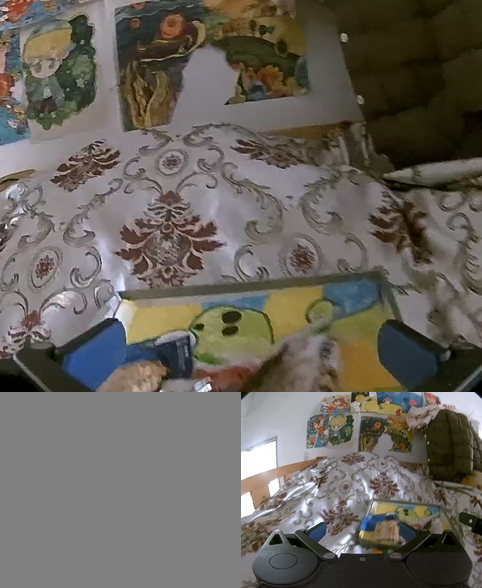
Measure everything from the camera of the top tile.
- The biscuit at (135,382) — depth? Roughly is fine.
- 33 centimetres.
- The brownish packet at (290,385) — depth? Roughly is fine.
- 28 centimetres.
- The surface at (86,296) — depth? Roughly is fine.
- 52 centimetres.
